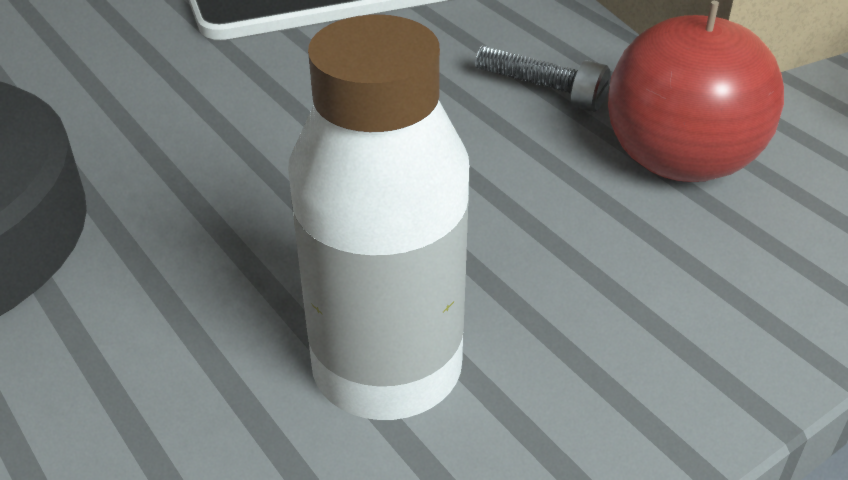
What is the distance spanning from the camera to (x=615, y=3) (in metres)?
0.446

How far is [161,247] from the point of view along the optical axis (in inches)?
13.11

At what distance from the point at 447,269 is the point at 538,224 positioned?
9.8cm

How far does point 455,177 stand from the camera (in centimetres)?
23.6

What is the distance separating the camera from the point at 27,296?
1.016 feet

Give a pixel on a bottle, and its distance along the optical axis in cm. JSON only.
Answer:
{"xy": [380, 219], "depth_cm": 22.9}

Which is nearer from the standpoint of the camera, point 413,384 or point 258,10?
point 413,384

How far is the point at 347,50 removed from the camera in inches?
8.75

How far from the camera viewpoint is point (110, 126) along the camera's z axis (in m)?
0.385

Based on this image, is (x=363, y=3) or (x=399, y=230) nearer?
(x=399, y=230)

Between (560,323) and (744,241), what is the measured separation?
77mm

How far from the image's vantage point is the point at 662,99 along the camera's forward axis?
1.068ft

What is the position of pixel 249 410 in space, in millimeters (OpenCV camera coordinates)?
(-50, 49, 281)

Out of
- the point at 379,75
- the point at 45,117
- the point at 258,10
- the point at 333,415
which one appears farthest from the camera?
the point at 258,10

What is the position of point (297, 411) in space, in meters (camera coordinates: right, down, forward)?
(-0.036, 0.049, 0.281)

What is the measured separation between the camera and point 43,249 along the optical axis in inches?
12.19

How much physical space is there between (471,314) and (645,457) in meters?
0.071

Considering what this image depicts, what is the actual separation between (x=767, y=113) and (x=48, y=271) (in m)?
0.241
